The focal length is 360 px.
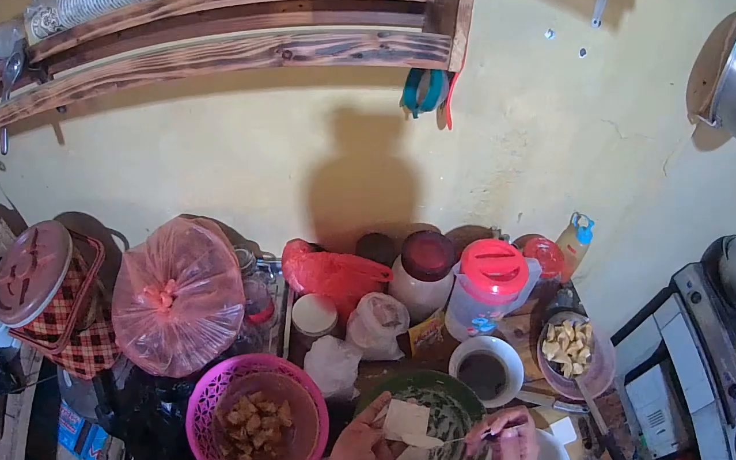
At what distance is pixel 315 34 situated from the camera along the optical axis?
0.295 meters

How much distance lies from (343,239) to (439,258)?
244mm

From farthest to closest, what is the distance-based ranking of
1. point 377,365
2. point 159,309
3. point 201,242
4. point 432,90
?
1. point 377,365
2. point 201,242
3. point 159,309
4. point 432,90

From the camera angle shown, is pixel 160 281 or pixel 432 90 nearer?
pixel 432 90

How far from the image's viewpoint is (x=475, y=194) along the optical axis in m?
0.722

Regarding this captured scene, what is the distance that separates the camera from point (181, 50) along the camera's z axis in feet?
0.946

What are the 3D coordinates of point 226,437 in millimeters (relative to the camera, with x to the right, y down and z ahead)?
(-275, 392, 552)

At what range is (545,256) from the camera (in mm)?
762

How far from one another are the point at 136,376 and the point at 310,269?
0.440 m

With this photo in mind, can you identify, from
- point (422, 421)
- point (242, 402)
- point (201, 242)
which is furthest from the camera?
point (201, 242)

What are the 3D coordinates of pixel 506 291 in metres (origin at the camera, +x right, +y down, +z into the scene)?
(0.254, 0.114, 0.615)

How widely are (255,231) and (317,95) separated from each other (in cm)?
37.9

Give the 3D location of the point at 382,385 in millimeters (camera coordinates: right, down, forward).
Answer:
(26, 310, 662)

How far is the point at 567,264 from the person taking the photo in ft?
2.657

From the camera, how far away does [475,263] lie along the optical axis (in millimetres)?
612

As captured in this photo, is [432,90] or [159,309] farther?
[159,309]

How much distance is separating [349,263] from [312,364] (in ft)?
0.676

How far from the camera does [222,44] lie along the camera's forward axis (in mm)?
291

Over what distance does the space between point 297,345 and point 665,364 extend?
5.137 feet

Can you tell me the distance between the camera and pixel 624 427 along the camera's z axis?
59.4 cm

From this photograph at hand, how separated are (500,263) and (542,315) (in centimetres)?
32.8

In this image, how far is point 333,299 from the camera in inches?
26.69

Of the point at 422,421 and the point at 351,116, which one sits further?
the point at 351,116
